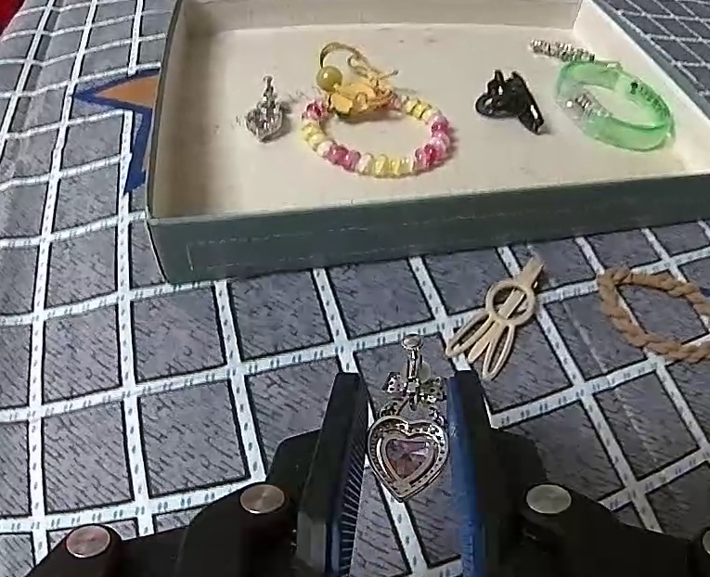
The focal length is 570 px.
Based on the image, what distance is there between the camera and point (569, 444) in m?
0.185

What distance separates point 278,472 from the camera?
95 mm

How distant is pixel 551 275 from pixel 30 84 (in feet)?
1.070

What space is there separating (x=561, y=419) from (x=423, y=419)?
0.253 feet

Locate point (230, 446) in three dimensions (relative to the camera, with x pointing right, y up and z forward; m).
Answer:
(-0.041, -0.052, 0.182)

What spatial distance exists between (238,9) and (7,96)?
0.160m

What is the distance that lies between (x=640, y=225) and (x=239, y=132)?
203mm

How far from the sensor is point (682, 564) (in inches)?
2.60

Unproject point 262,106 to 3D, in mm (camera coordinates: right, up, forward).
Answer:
(-48, 91, 275)

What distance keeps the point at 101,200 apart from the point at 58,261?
0.038 metres

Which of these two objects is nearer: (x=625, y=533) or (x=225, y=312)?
(x=625, y=533)

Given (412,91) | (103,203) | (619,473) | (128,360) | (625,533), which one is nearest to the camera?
(625,533)

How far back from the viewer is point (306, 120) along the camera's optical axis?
270 mm

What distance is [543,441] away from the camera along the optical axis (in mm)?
187

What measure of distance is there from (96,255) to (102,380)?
6.1 cm

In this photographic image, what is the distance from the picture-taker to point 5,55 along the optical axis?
321mm

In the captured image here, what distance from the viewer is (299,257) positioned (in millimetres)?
220

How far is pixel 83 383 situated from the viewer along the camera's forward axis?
7.53 inches

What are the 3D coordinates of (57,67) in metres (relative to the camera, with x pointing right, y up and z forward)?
(-0.200, 0.140, 0.321)

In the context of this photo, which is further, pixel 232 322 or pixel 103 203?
pixel 103 203

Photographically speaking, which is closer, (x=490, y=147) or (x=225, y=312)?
(x=225, y=312)

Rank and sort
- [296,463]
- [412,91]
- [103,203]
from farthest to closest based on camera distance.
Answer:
[412,91] > [103,203] > [296,463]

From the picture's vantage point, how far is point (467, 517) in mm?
81
